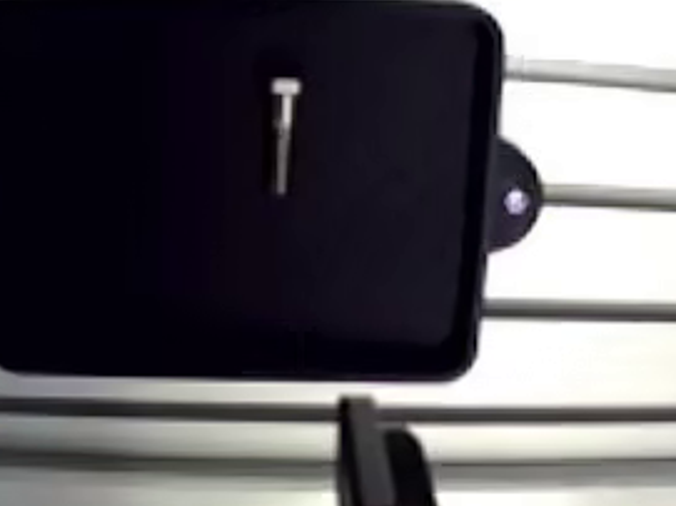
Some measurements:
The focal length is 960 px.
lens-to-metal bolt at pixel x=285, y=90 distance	336 mm
